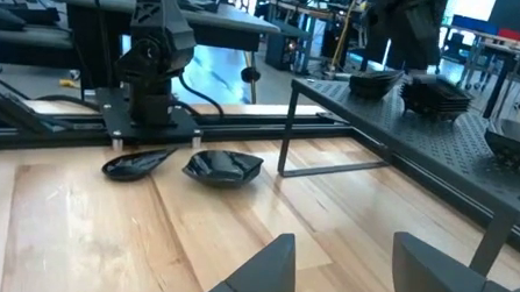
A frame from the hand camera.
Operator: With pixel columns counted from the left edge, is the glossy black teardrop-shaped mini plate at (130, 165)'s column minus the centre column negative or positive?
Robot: negative
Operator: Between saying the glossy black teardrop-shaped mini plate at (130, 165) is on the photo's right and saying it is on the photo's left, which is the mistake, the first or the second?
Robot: the first
